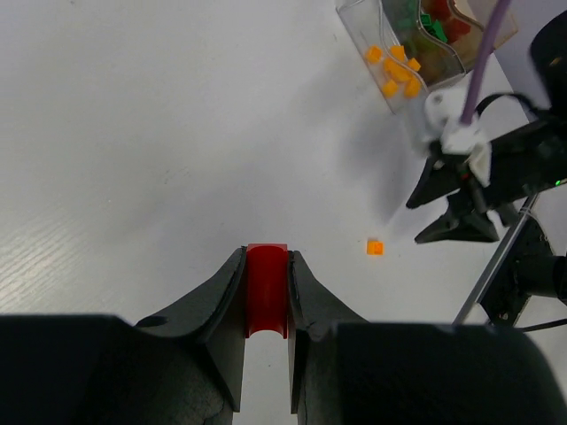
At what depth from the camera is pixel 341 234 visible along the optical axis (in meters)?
0.40

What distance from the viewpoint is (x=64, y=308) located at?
272 millimetres

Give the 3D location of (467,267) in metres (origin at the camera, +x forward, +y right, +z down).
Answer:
(0.502, 0.270, 0.077)

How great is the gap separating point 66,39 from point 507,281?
2.060 feet

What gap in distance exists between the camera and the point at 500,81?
577mm

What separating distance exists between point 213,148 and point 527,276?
49.4 centimetres

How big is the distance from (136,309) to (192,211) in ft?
0.32

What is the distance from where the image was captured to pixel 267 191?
1.190 ft

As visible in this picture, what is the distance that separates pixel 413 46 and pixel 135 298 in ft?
1.49

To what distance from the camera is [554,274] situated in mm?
485

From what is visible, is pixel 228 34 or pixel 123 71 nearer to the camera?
pixel 123 71

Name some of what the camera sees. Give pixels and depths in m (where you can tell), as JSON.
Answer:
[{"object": "table", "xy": [159, 132], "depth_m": 0.316}, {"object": "containers", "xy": [359, 35], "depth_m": 0.438}, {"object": "red lego", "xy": [267, 292]}]

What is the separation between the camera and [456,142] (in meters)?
0.25

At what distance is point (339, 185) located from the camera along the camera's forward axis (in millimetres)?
406

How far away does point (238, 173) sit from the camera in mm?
349

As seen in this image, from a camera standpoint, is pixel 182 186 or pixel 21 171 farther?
pixel 182 186

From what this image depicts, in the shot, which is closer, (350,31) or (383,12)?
(350,31)

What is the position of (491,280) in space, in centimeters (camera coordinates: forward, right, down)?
(51.0, 31.0, 9.7)
